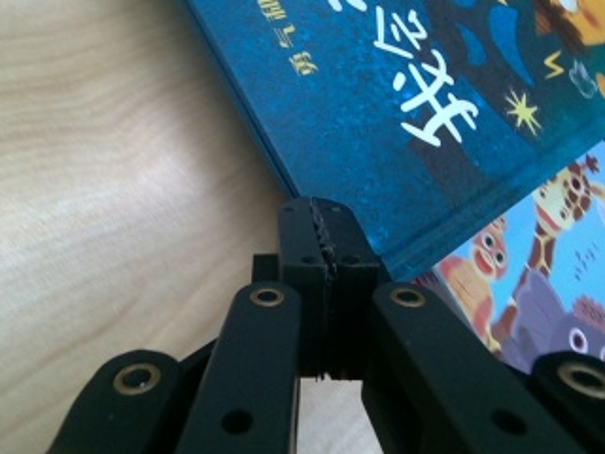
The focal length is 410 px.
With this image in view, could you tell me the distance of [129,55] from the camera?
125 millimetres

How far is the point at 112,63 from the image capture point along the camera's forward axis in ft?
0.40

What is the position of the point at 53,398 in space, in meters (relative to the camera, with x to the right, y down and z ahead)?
(-0.060, 0.042, 0.094)

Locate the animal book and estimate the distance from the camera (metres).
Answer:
(588, 263), 0.164 metres

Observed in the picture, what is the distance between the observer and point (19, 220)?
0.10 m

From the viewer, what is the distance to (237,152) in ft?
0.44

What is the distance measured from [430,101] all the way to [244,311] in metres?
0.10

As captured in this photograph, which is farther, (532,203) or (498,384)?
(532,203)

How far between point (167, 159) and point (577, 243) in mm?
154

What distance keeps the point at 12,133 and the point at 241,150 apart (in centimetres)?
6.5

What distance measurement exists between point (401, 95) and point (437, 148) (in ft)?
0.07

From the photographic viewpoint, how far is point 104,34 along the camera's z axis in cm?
12.3

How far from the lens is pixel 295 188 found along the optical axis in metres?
0.11

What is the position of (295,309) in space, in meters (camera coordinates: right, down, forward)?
(-0.001, 0.014, 0.071)

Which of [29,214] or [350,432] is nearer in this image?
[29,214]

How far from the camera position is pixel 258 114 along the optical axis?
4.31 inches

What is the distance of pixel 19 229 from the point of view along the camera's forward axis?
0.10 metres

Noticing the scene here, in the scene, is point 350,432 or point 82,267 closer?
point 82,267
